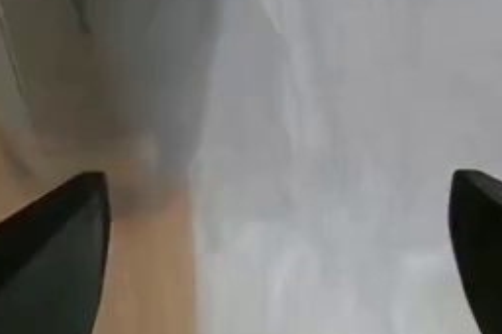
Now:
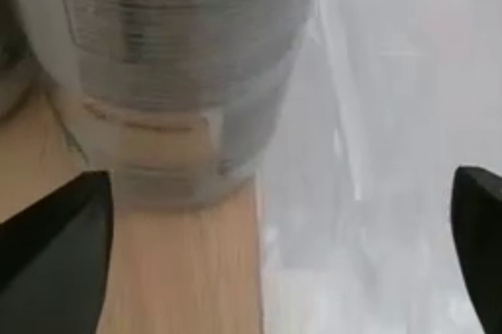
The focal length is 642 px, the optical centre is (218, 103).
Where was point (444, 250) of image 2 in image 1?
[354, 183]
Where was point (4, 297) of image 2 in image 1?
on the gripper
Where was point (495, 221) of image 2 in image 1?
on the gripper
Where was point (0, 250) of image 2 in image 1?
on the gripper
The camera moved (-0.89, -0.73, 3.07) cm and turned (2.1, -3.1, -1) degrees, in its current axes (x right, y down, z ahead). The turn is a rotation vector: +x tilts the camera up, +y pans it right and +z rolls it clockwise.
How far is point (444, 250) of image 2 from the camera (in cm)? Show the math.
In image 1: (354, 183)
Lens distortion: small
Corrected for the turn = (354, 183) rotated by (-2.1, 3.1, 1) degrees = (390, 211)
Shift in x = 390 - 444 = -54 px
Pixels from centre = 390 - 218 = 172 px
Depth = (focal length * move right - pixels from centre * move ahead) / shift = (642 * (-0.89) - 172 * 3.07) / (-54) = (-571.38 - 528.04) / (-54) = -1099.42 / (-54) = 20.4 cm
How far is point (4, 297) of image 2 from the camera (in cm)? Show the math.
In image 1: it moves with the camera, so can't triangulate
Depth ~ 6.5 cm
